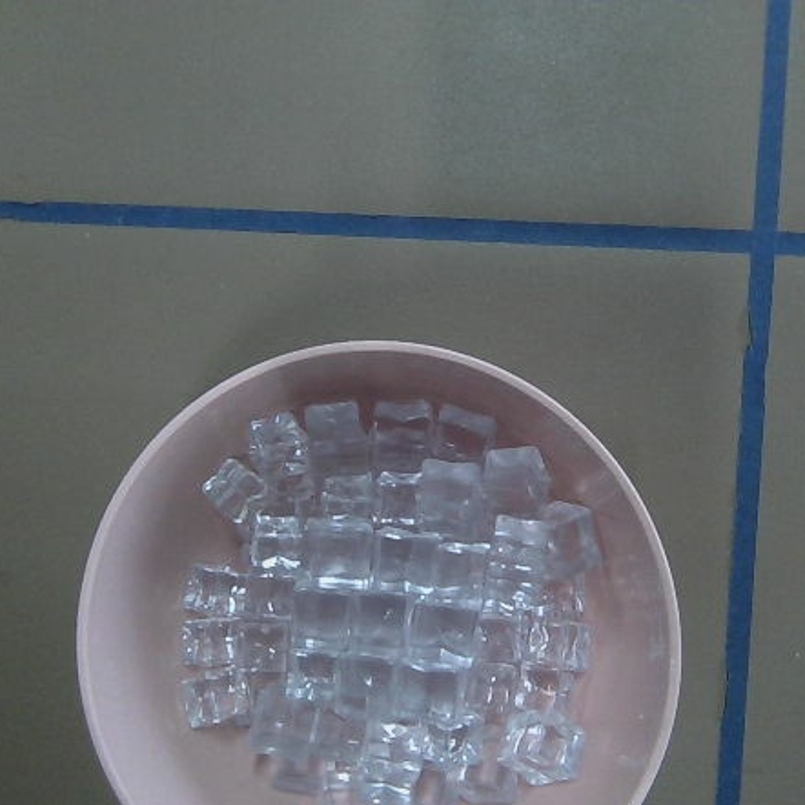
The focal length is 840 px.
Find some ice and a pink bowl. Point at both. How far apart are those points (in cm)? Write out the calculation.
Ice: at (465, 436), depth ≈ 33.3 cm
Pink bowl: at (190, 787), depth ≈ 31.6 cm
Gap in the image plane ≈ 16.8 cm
Depth gap = 33.3 - 31.6 = 1.7 cm
Straight-line distance = √(gap in the image plane² + depth gap²) = √(16.8² + 1.7²) = 16.9 cm
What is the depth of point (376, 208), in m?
0.383
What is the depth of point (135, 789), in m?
0.291
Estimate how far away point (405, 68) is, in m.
0.383
